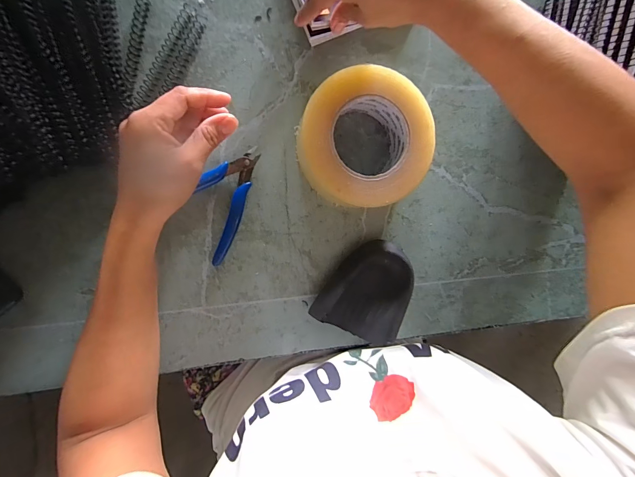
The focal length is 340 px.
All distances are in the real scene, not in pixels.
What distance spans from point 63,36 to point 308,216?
275 millimetres

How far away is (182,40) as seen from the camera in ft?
1.088

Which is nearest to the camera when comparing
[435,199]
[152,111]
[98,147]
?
[152,111]

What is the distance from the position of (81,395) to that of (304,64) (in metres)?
0.369

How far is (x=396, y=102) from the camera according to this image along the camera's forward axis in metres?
0.322

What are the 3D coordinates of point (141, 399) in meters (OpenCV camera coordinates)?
(-0.159, 0.145, 0.303)

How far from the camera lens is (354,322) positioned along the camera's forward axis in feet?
1.207

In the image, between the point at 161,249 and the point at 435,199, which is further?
the point at 435,199

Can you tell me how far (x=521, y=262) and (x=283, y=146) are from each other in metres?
0.322

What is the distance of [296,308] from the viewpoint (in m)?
0.375

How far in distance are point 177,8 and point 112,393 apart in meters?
0.359

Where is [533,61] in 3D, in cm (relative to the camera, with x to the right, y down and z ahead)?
(15.0, -12.3, 23.3)

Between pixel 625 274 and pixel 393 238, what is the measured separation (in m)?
0.207

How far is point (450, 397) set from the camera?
248 millimetres

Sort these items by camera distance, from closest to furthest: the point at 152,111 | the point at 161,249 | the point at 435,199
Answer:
the point at 152,111 → the point at 161,249 → the point at 435,199

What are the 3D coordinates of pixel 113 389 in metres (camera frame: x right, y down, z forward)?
(-0.168, 0.124, 0.277)

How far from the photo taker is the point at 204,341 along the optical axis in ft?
1.188

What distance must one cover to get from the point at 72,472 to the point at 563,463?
1.119 feet

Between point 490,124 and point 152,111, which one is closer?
point 152,111

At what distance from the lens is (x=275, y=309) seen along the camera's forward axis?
372mm

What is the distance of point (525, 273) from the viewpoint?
418 millimetres

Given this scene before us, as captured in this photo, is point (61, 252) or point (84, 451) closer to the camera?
point (84, 451)

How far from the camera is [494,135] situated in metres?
0.395
